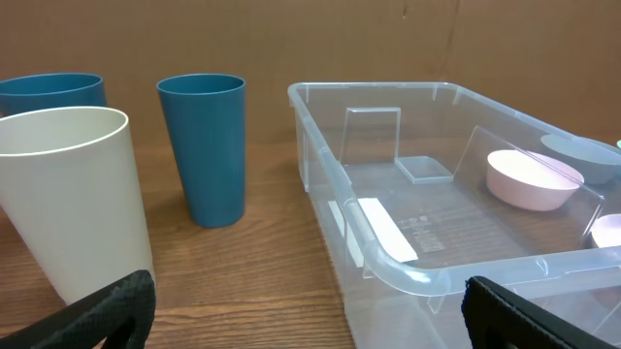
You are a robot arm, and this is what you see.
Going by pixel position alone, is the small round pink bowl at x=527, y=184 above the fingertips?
Yes.
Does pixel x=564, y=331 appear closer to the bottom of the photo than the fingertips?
Yes.
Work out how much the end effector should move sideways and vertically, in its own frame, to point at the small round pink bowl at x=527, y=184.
Right: 0.256m, then down: 0.101m.
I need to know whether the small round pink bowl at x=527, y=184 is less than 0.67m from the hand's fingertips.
Yes.
